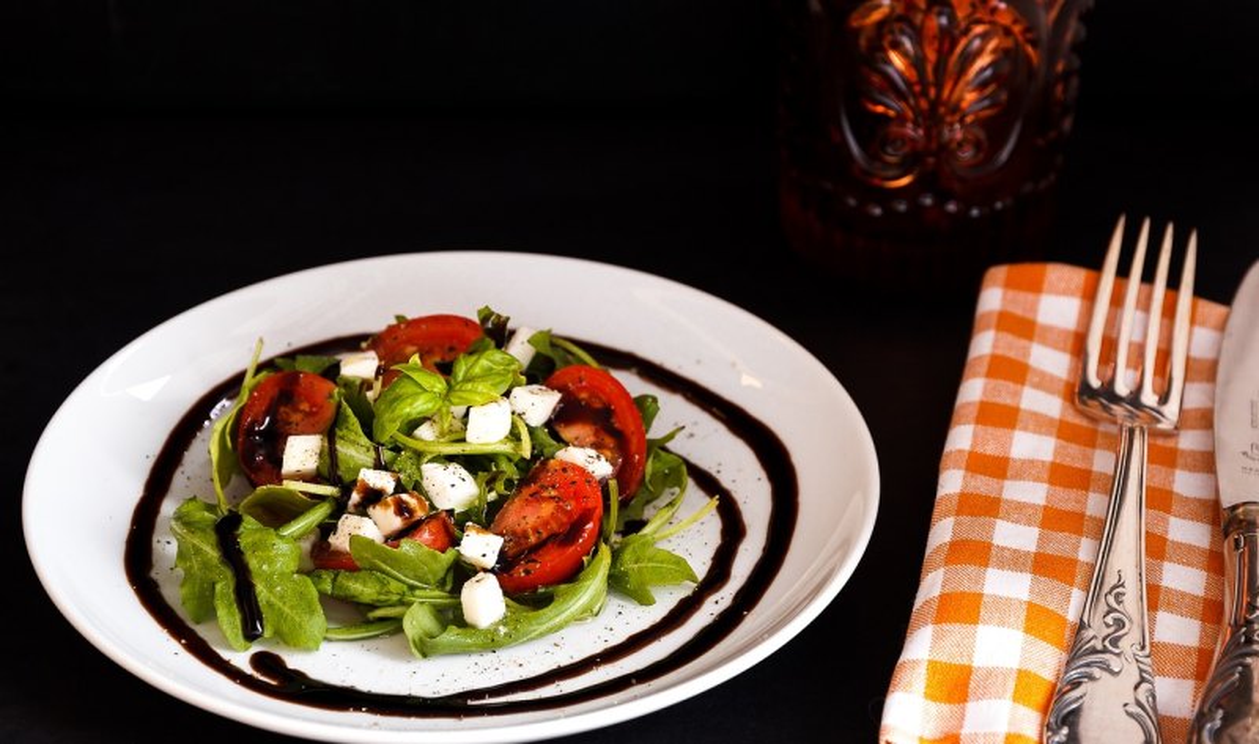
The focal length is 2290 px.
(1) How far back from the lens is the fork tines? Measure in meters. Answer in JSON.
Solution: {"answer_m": 0.679}
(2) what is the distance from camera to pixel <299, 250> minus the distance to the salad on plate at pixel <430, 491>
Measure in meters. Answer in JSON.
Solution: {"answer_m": 0.203}
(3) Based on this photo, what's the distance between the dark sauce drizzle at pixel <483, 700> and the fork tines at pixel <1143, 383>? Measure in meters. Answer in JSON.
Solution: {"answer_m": 0.232}
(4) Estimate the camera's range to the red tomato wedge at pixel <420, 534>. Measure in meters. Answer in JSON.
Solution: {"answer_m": 0.602}
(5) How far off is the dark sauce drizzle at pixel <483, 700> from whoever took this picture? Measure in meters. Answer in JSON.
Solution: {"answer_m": 0.569}
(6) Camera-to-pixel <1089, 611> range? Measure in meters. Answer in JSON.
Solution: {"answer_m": 0.583}
